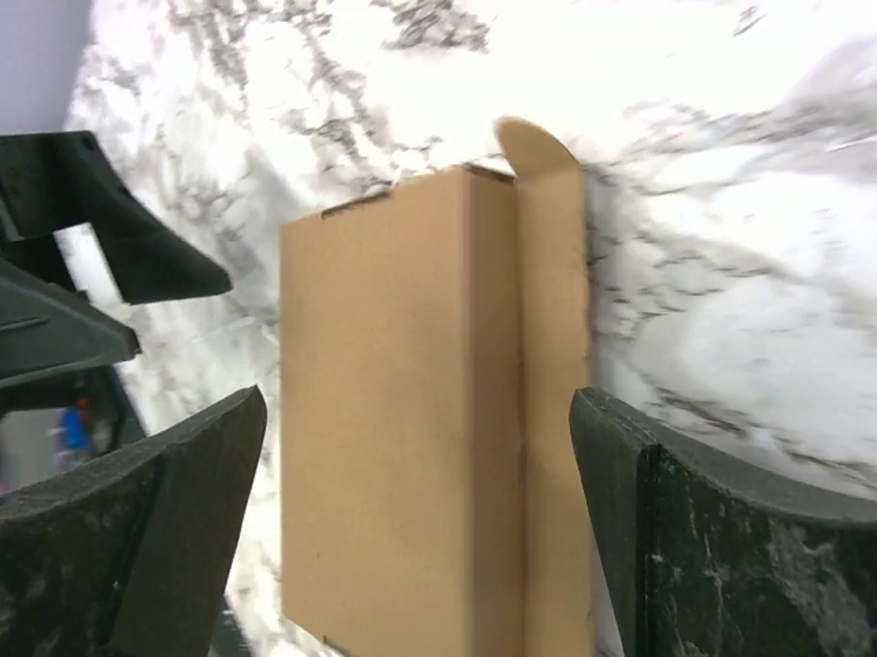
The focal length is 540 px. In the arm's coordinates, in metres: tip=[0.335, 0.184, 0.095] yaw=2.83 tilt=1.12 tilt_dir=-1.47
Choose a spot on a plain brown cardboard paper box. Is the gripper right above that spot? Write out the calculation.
Plain brown cardboard paper box: at (418, 288)
Where the gripper would land: (539, 391)
Offset right in the image: about -0.036 m
Offset up in the image: about 0.039 m
Image right, in the arm's axes = (cos(yaw), sin(yaw)) = (cos(2.83), sin(2.83)) = (-0.952, 0.307)
Image up, in the arm's axes = (-sin(yaw), cos(yaw)) = (-0.307, -0.952)
Move = offset right * image right + offset up * image up = -0.036 * (-0.952, 0.307) + 0.039 * (-0.307, -0.952) = (0.022, -0.048) m
Target = tip + move = (0.335, 0.184) + (0.022, -0.048) = (0.357, 0.136) m
Distance to move = sqrt(0.022^2 + (-0.048)^2) = 0.053 m
Lined up (within 0.02 m)? 0.053 >= 0.02, so no
